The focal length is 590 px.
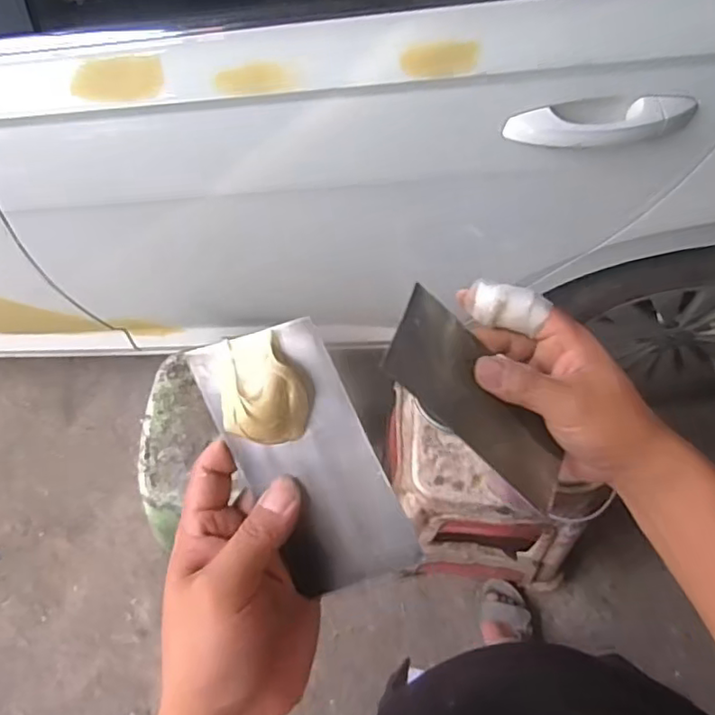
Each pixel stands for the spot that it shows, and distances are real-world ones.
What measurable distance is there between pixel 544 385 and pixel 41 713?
1.54m

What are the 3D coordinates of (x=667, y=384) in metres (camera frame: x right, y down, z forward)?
(0.769, 0.061, 1.476)

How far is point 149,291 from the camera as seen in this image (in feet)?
4.07

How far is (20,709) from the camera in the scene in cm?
139.5

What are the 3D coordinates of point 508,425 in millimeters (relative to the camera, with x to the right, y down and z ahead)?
(90, 39, 357)

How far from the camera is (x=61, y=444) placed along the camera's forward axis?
1.71 metres

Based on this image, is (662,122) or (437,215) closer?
(662,122)

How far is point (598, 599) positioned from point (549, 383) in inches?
49.90

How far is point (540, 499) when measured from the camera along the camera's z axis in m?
0.34

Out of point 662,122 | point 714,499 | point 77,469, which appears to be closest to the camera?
point 714,499

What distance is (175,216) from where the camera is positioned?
1146 mm

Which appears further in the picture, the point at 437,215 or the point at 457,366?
the point at 437,215

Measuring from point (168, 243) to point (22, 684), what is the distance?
3.508 ft

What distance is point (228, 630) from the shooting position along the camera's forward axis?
0.27 metres

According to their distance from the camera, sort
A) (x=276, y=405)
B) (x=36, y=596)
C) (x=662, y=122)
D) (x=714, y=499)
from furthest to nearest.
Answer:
(x=36, y=596) → (x=662, y=122) → (x=714, y=499) → (x=276, y=405)

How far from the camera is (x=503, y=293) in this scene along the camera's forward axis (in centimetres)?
36.4

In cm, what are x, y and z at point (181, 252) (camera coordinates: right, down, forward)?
(-36.5, -22.2, 119.3)

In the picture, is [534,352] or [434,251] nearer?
[534,352]

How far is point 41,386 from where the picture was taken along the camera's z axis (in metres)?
1.79

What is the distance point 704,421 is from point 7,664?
1.81 metres

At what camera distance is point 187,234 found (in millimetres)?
1174

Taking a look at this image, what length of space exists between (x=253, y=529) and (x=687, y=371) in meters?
1.45

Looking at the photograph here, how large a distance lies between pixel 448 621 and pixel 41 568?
103.1cm
